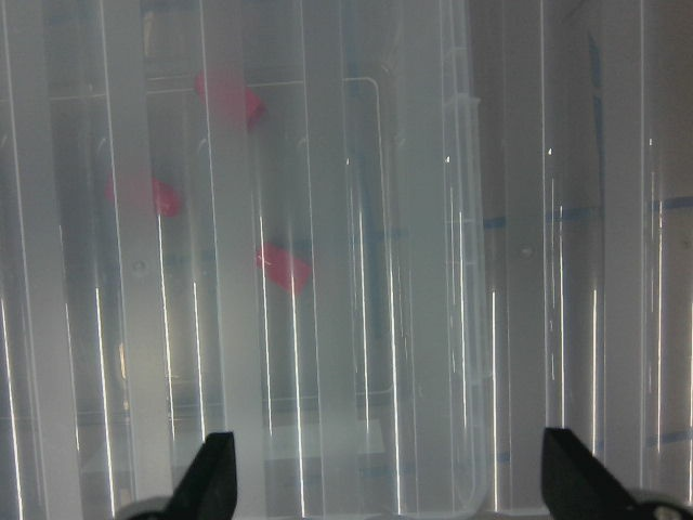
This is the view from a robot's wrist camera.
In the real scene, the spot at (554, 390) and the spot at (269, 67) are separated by 271 mm, point to point.
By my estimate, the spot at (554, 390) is 322 mm from the camera.
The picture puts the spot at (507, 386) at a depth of 321 mm.
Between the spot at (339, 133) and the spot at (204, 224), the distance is 100 mm.
